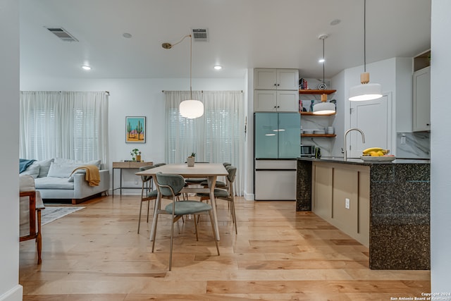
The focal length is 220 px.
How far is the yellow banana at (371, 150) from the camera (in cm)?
229.3
